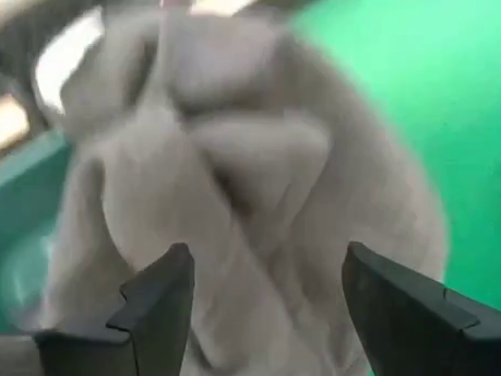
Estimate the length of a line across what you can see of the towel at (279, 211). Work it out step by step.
Real size ≈ 18.1 cm
Edge pixels: (65, 187), (444, 231)
Apparent size = √((444 - 65)² + (231 - 187)²) = 382 px
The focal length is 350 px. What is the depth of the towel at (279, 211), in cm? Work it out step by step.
Distance = focal length × real size / apparent size = 350 × 18.1 / 382 = 16.6 cm
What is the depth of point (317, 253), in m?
0.175
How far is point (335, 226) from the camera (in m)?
0.176
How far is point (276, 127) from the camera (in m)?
0.155
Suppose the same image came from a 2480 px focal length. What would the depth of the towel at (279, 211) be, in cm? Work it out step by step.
Distance = focal length × real size / apparent size = 2480 × 18.1 / 382 = 117.5 cm
